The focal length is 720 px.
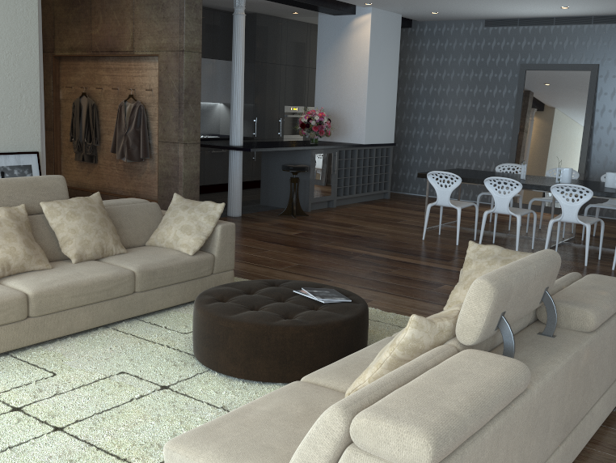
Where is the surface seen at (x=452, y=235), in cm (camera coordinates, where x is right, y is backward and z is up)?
(178, -884, -4)

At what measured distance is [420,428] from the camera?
1.89 m

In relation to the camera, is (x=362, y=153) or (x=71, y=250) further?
(x=362, y=153)

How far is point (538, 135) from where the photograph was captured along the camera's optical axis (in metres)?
11.2

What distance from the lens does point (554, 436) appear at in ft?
9.10

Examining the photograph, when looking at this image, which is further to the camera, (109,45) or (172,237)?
(109,45)

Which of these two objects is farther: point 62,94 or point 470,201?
point 470,201

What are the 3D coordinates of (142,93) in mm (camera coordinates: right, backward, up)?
(-1950, -8472, 1627)

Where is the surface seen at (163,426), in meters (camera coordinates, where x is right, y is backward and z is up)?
(-0.67, -3.34, -0.90)

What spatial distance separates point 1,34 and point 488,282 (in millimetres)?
5219

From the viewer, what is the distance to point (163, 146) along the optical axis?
26.9ft

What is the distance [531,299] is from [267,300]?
5.91 feet

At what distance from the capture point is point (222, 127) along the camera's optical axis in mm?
12832

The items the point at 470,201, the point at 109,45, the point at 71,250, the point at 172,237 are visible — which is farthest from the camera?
the point at 470,201

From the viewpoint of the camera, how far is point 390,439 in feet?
6.27

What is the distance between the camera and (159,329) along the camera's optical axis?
4.74 metres

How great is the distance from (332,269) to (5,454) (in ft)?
13.2

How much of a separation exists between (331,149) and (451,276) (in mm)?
4289

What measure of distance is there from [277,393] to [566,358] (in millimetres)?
1145

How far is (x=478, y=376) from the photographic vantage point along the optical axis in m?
2.26

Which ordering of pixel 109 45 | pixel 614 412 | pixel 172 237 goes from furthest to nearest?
1. pixel 109 45
2. pixel 172 237
3. pixel 614 412

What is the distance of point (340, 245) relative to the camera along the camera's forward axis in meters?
7.89

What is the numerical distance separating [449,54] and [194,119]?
5.66 metres
